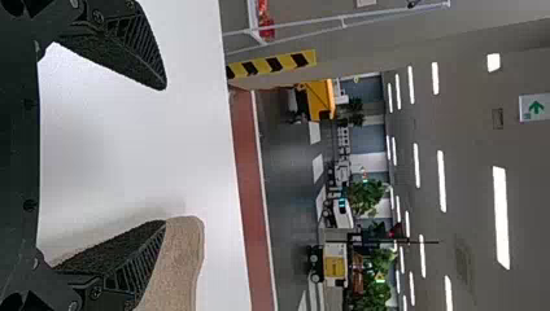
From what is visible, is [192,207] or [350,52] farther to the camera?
[350,52]

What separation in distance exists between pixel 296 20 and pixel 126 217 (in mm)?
1984

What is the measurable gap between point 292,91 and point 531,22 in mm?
3678

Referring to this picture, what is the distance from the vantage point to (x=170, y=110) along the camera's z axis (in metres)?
0.342

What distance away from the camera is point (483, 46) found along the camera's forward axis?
202.3cm

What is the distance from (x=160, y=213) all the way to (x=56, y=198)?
0.118m

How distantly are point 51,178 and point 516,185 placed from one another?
404.4 centimetres

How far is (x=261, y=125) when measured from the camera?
345.7cm

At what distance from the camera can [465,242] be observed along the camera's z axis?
4.782 meters

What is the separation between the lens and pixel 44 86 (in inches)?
8.01

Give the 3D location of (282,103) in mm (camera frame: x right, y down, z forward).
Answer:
(112, -825, 4517)

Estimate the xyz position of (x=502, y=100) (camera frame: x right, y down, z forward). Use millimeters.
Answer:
(2650, -629, 3238)

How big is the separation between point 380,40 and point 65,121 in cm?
195.3

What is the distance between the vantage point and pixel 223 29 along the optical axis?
2.097m

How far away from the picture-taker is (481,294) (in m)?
4.178

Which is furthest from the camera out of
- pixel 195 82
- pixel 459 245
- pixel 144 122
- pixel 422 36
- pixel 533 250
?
pixel 459 245

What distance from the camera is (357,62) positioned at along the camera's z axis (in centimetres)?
215.4

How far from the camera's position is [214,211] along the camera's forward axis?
42.7 cm

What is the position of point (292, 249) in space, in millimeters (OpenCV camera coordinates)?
(270, 1484, 4370)

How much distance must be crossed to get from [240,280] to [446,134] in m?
5.942

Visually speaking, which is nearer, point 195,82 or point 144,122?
point 144,122

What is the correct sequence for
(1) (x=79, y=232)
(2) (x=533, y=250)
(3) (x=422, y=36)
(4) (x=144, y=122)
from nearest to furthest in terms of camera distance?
(1) (x=79, y=232), (4) (x=144, y=122), (3) (x=422, y=36), (2) (x=533, y=250)
